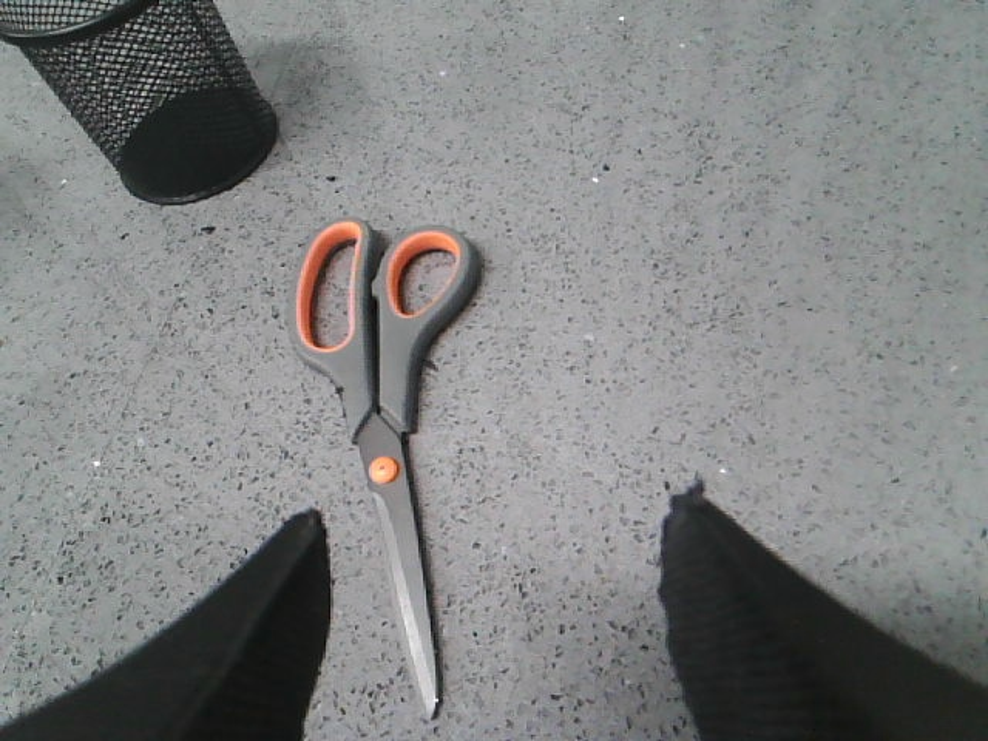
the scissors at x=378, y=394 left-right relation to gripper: left
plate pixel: plate not visible
